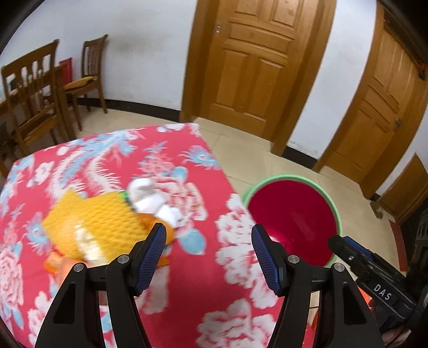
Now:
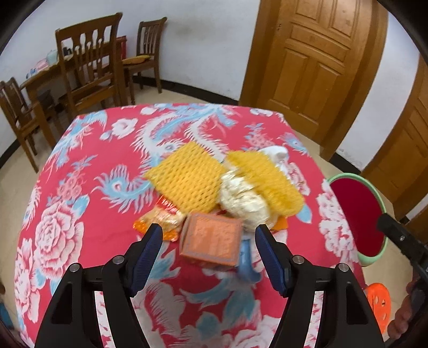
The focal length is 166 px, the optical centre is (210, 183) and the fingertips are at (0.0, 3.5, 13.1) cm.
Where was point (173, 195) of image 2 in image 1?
[57, 241]
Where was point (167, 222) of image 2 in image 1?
[58, 264]
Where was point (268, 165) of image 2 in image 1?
[117, 206]
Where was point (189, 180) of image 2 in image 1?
[66, 228]
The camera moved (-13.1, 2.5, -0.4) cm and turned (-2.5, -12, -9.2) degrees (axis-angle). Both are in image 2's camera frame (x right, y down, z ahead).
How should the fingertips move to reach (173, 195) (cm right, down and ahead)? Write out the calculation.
In image 1: (57, 241)
Lens distortion: too large to triangulate
Depth: about 17.5 cm
Right of the camera = (x - centre x) * depth / focal length = (173 - 210) * 17.5 / 166 = -3.9 cm
Down from the camera = (y - centre y) * depth / focal length = (195 - 183) * 17.5 / 166 = 1.3 cm
From the fingertips = (right, down, depth) - fingertips = (-3.9, 1.3, 17.5) - (0.0, 3.5, 13.1) = (-3.9, -2.2, 4.4) cm
Between the fingers? no
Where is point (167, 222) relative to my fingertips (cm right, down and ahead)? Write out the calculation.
In image 1: (58, 264)
Lens distortion: too large to triangulate
Depth: about 17.2 cm
Right of the camera: about -4.6 cm
Down from the camera: about 4.2 cm
From the fingertips = (right, down, depth) - fingertips = (-4.6, 4.2, 17.2) - (0.0, 3.5, 13.1) = (-4.6, 0.7, 4.1) cm
Between the fingers? no
